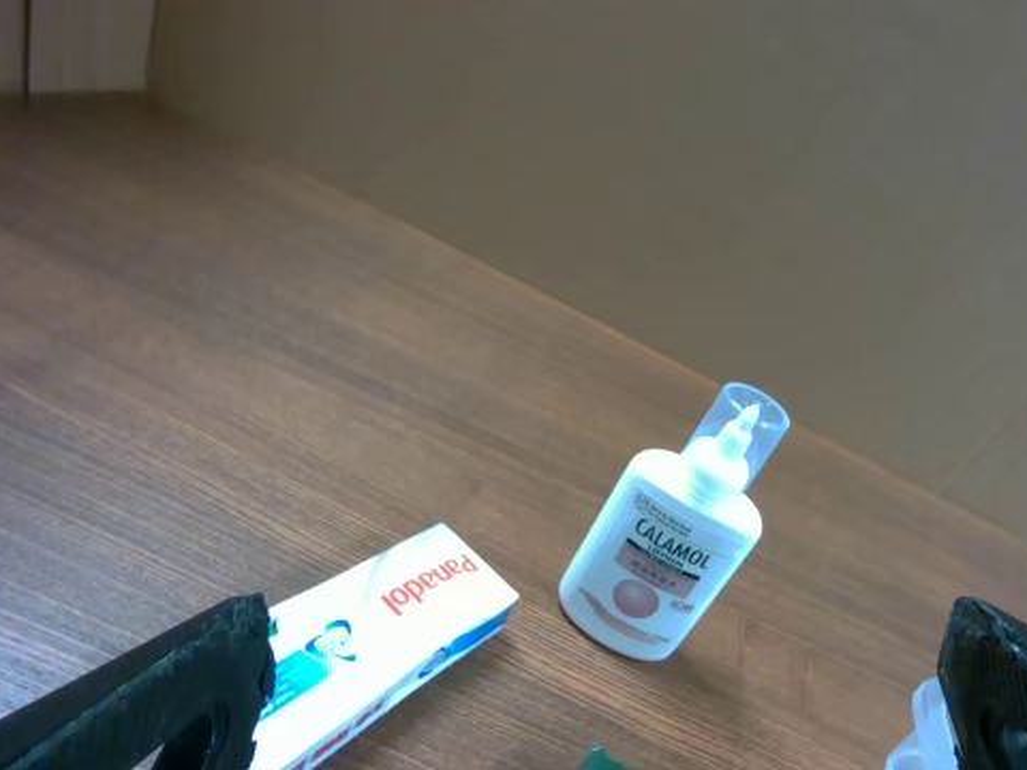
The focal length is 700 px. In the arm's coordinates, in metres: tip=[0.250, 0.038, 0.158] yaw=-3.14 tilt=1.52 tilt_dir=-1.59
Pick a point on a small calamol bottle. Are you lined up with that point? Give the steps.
Small calamol bottle: pixel (675, 550)
Spot straight below the gripper: below the image
Offset right in the image: about 0.076 m
Offset up in the image: about 0.152 m
Image right, in the arm's axes = (cos(yaw), sin(yaw)) = (cos(-3.14), sin(-3.14)) = (-1.000, -0.002)
Image up, in the arm's axes = (-sin(yaw), cos(yaw)) = (0.002, -1.000)
Move = offset right * image right + offset up * image up = 0.076 * (-1.000, -0.002) + 0.152 * (0.002, -1.000) = (-0.076, -0.152) m
Target = tip + move = (0.250, 0.038) + (-0.076, -0.152) = (0.174, -0.114) m
Distance to move = sqrt((-0.076)^2 + (-0.152)^2) = 0.170 m
Lined up (within 0.02 m)? 0.170 >= 0.02, so no
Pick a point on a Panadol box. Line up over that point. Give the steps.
Panadol box: pixel (386, 621)
Spot straight below the gripper: below the image
Offset right in the image: about -0.024 m
Offset up in the image: about 0.110 m
Image right, in the arm's axes = (cos(yaw), sin(yaw)) = (cos(-3.14), sin(-3.14)) = (-1.000, -0.002)
Image up, in the arm's axes = (-sin(yaw), cos(yaw)) = (0.002, -1.000)
Move = offset right * image right + offset up * image up = -0.024 * (-1.000, -0.002) + 0.110 * (0.002, -1.000) = (0.024, -0.110) m
Target = tip + move = (0.250, 0.038) + (0.024, -0.110) = (0.274, -0.072) m
Distance to move = sqrt(0.024^2 + (-0.110)^2) = 0.113 m
Already lined up (within 0.02 m)? 0.113 >= 0.02, so no
